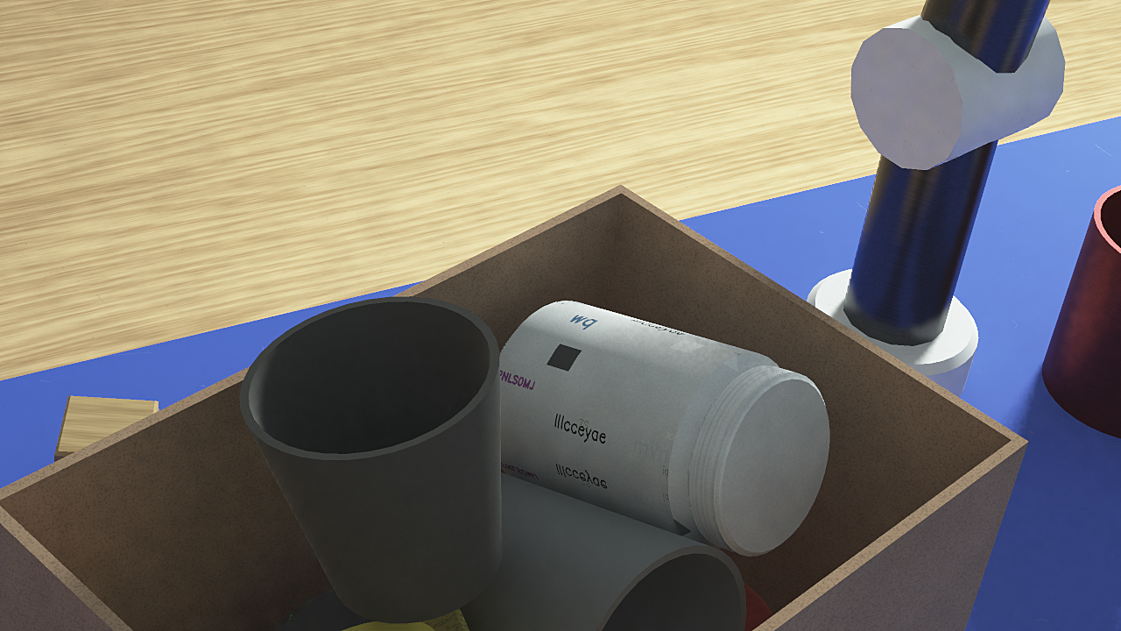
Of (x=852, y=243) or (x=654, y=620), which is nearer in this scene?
(x=654, y=620)

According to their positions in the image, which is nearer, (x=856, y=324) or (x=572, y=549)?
(x=572, y=549)

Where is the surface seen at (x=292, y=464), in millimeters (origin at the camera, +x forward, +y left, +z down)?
(630, 83, 46)

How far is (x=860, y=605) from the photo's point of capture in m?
0.68

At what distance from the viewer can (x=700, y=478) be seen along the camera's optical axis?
2.303ft

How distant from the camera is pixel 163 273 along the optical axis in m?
2.39

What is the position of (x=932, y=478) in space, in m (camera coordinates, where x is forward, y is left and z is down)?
(0.756, -0.139, 0.061)

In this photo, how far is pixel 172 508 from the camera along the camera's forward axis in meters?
0.71

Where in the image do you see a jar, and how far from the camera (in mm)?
(662, 426), 710 mm

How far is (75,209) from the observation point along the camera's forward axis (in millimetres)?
2474

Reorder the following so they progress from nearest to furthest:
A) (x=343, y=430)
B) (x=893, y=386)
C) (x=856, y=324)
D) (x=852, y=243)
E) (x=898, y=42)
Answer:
1. (x=343, y=430)
2. (x=893, y=386)
3. (x=898, y=42)
4. (x=856, y=324)
5. (x=852, y=243)

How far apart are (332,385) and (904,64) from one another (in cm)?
33.6

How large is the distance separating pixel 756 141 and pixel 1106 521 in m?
1.86

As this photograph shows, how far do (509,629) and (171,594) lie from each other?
126 mm

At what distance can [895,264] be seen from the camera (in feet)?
3.15

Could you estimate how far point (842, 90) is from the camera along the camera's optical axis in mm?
2918

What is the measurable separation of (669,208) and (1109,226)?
1.62 metres

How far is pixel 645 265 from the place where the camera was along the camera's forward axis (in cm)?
82.5
